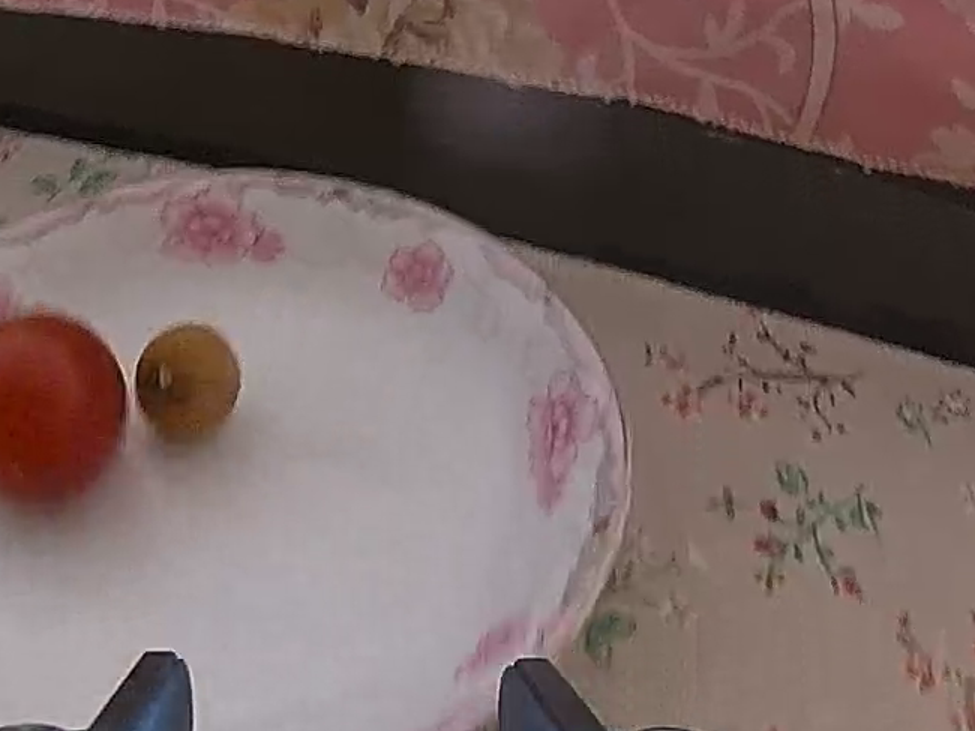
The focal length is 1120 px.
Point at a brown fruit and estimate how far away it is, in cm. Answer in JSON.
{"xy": [185, 379], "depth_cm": 25.3}
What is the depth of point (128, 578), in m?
0.239
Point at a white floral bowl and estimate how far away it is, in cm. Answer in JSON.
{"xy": [402, 515], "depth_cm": 24.7}
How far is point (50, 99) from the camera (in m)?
0.358
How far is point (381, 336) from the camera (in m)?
0.279
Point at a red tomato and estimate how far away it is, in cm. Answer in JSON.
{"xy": [35, 392], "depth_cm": 23.3}
